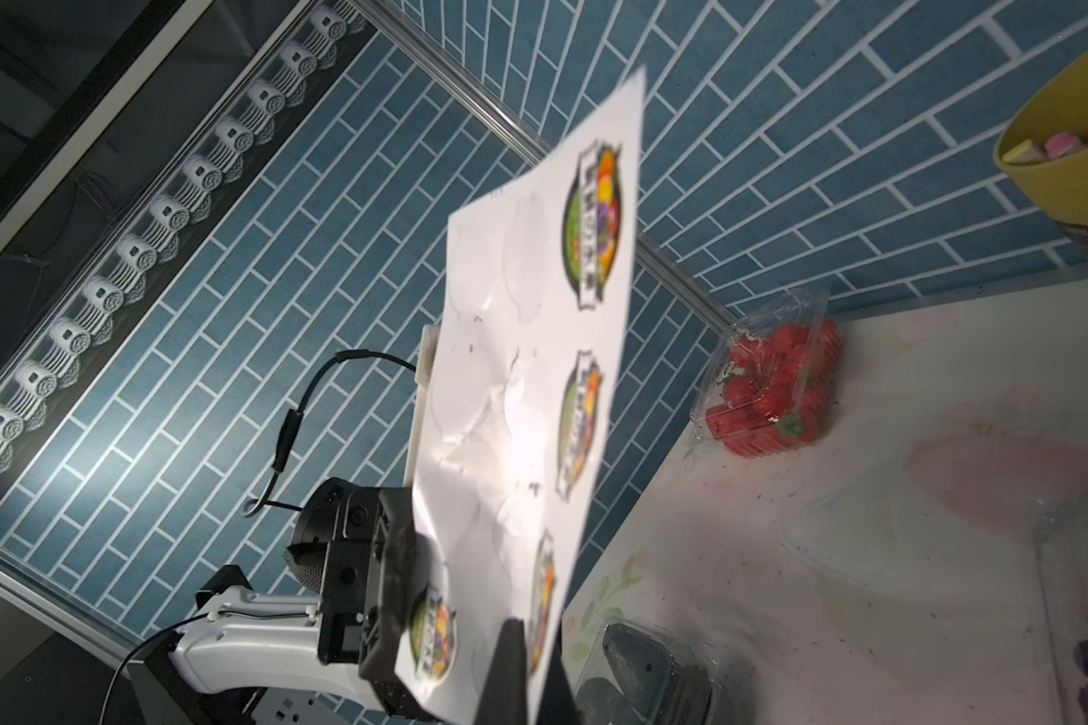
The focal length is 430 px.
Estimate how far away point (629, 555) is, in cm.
65.4
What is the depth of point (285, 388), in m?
0.695
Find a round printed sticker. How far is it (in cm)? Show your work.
Location: (593, 206)
Opposite edges: (584, 308), (598, 143)
Apparent size = √((598 − 584)² + (308 − 143)²) = 166 px
Physical size ≈ 2.9 cm
Distance from the camera = focal length × physical size ÷ apparent size = 430 × 2.9 ÷ 166 = 7.5 cm
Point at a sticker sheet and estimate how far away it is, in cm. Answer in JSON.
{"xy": [533, 248], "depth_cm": 9.6}
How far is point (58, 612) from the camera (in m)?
0.633
